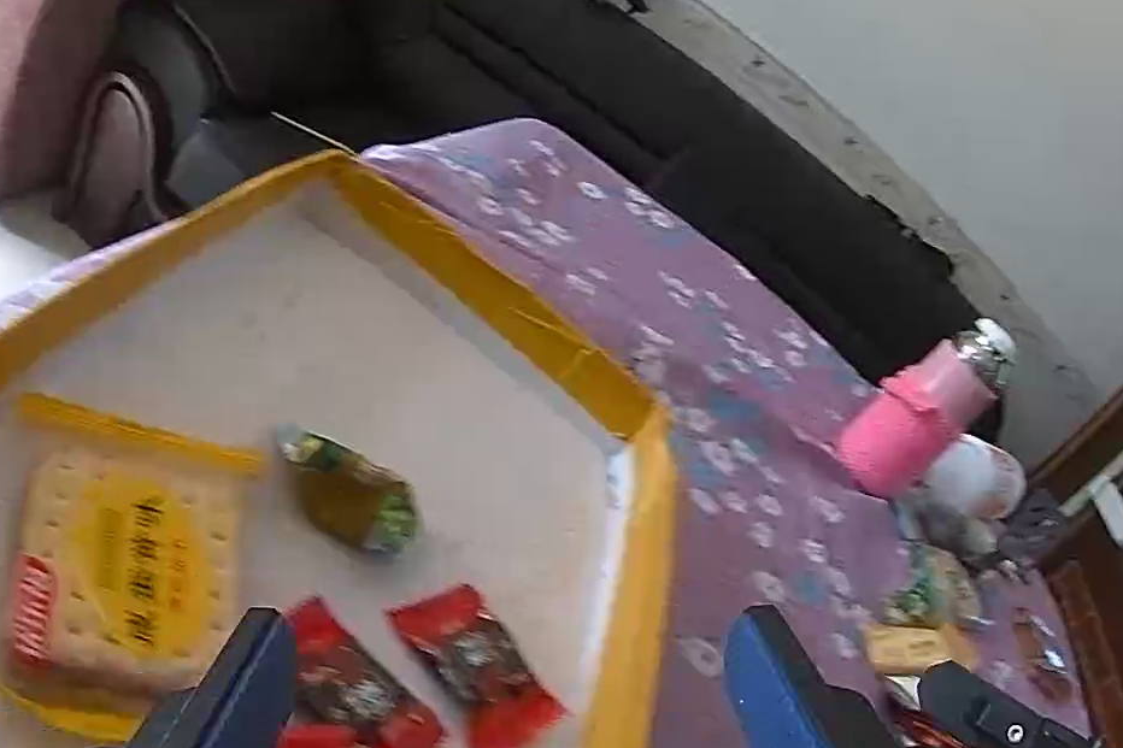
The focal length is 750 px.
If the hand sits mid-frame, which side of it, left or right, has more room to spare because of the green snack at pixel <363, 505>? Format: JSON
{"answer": "right"}
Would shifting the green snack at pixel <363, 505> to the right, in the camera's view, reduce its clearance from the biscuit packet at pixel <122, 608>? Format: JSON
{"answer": "no"}
